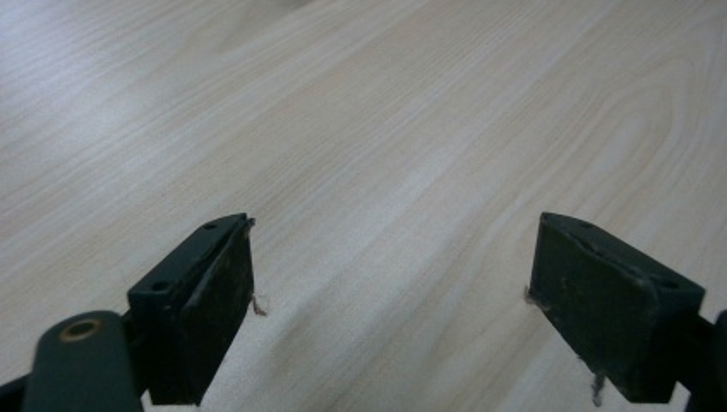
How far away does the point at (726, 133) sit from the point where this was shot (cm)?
The depth is 16.3 centimetres.
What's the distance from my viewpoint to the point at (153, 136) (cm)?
Roughly 16.5 centimetres from the viewpoint.
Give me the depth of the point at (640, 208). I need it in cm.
Depth: 14.3 centimetres.
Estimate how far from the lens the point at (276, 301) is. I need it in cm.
Maybe 12.5 centimetres.
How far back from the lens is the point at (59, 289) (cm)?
Roughly 12.8 centimetres.
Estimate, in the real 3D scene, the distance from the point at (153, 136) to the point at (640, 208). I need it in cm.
Close to 20.5 centimetres.
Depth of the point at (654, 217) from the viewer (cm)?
Close to 14.0 centimetres.
